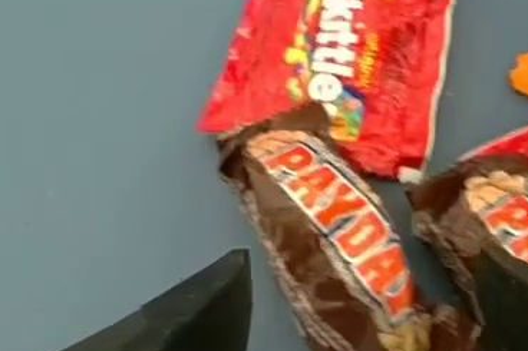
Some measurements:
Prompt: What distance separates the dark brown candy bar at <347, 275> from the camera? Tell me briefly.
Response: 10.8 centimetres.

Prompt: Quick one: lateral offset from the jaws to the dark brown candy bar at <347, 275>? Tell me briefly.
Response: That's 0.4 centimetres left.

